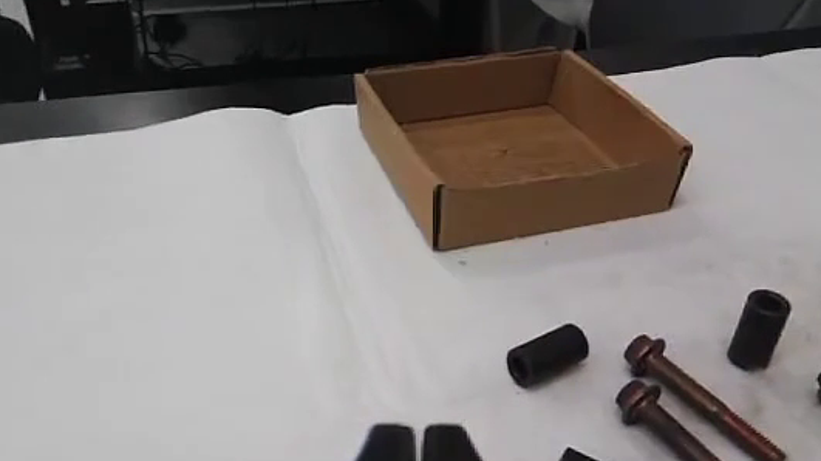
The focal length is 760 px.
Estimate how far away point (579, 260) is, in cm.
39.6
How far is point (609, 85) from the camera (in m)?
0.48
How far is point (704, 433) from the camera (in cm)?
30.4
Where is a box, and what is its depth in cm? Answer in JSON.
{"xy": [563, 197], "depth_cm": 40.3}
